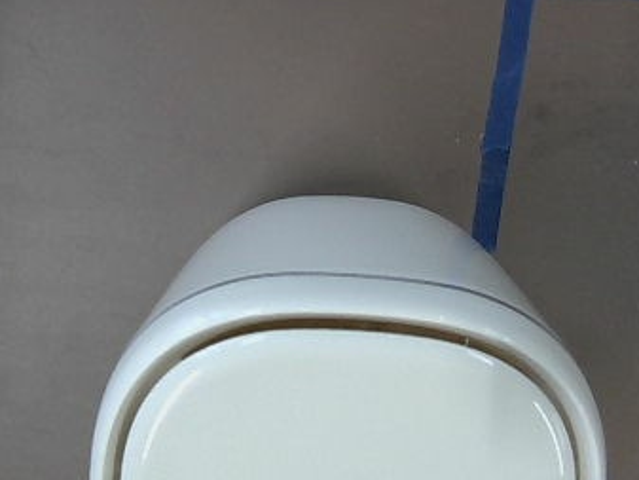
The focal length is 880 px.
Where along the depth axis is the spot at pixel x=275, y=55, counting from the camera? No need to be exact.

13in

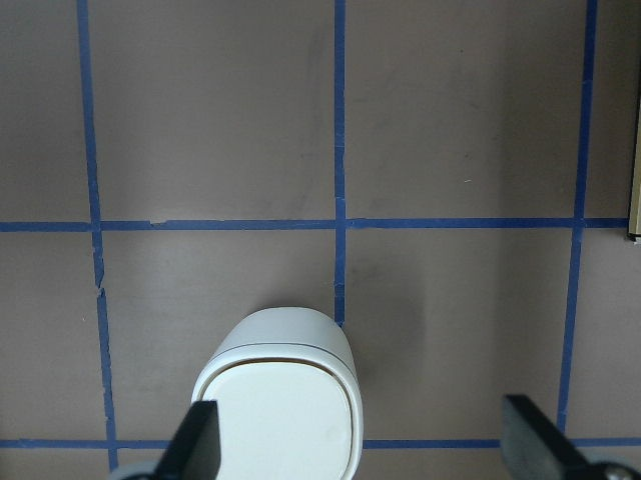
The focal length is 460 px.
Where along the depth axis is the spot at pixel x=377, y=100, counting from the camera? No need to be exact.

17in

